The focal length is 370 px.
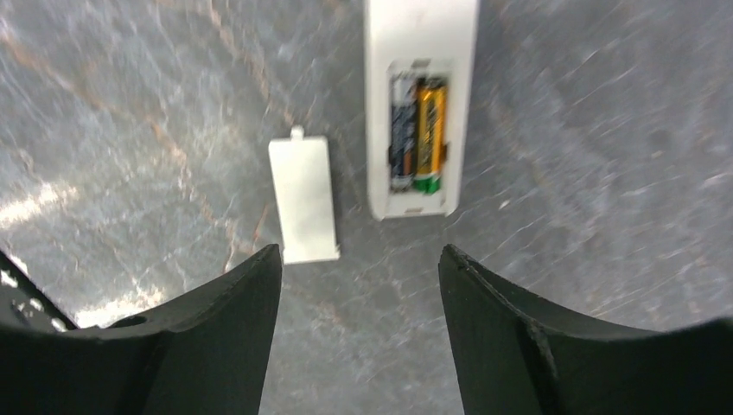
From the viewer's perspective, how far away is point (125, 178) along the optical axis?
0.506ft

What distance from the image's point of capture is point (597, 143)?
170 millimetres

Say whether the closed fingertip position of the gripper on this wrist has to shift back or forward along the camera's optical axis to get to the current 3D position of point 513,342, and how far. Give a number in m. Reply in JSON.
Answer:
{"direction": "back", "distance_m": 0.073}

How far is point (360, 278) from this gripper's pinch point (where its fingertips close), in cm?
4.7

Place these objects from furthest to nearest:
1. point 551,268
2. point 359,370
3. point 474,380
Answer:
point 359,370
point 551,268
point 474,380

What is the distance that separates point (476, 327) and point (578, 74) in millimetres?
118

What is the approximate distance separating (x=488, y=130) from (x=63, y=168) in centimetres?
17.7

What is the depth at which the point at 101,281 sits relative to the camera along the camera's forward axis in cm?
17.7

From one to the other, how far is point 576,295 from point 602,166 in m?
0.081

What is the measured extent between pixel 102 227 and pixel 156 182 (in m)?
0.035

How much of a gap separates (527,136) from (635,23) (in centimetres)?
5.7

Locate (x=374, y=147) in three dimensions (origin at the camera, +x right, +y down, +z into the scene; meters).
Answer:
(0.004, -0.023, 0.139)

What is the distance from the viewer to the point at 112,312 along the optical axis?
0.187 meters

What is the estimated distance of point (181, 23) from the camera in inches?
5.12

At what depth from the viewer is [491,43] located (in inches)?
5.68

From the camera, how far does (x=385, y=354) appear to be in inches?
8.74

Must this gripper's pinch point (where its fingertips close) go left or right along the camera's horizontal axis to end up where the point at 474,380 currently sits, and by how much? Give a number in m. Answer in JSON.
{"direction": "right", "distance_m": 0.032}

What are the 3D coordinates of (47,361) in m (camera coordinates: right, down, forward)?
(-0.037, 0.018, 0.043)

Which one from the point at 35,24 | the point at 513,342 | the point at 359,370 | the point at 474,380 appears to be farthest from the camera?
the point at 359,370

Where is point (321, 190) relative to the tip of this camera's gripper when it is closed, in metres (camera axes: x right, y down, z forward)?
(-0.017, -0.025, 0.014)

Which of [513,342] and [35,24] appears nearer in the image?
[513,342]

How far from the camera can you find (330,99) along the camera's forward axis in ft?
0.486

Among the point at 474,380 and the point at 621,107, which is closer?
the point at 474,380

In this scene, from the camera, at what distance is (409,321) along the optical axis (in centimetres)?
21.1

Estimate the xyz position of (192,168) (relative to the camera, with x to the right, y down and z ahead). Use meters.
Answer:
(-0.072, -0.017, 0.155)

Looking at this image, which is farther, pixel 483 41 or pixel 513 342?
pixel 483 41

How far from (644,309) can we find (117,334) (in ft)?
0.900
